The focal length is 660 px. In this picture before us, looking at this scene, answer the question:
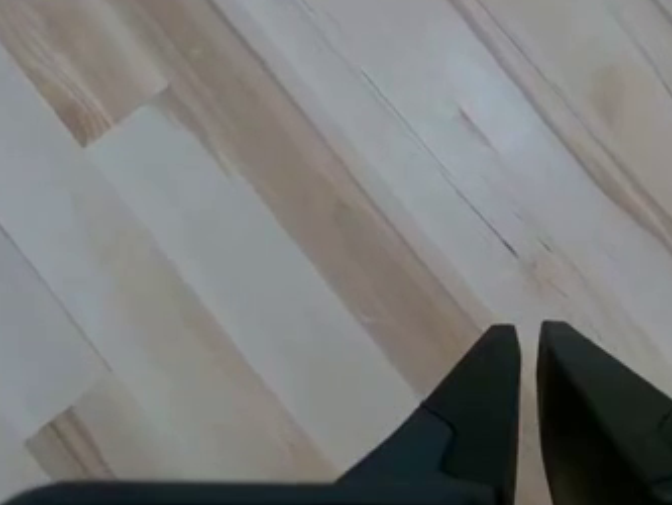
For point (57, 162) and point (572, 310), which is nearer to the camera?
point (572, 310)

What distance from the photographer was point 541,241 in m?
0.259

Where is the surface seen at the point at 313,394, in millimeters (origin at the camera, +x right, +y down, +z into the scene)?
(-7, 57, 269)

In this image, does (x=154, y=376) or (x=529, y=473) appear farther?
(x=154, y=376)

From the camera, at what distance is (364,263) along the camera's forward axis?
0.269 metres

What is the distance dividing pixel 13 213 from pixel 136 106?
0.213 ft

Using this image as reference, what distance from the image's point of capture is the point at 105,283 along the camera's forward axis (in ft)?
0.935

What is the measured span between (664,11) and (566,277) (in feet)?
0.404

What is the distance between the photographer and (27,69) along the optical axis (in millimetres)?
297

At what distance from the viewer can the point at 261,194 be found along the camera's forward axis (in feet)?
0.912

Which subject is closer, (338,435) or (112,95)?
(338,435)

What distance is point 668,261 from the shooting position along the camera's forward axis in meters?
0.249

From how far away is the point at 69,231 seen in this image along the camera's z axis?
289 mm

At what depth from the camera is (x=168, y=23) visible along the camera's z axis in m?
0.290

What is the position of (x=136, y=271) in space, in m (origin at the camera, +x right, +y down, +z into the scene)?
(-0.078, 0.008, 0.284)

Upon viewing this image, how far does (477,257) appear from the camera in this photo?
10.33 inches

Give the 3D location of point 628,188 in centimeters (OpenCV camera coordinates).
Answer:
(12.1, -2.6, 25.4)

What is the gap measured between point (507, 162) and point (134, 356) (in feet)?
0.555

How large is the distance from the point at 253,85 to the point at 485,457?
0.243 metres

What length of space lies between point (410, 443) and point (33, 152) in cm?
27.0

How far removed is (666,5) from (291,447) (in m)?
0.242
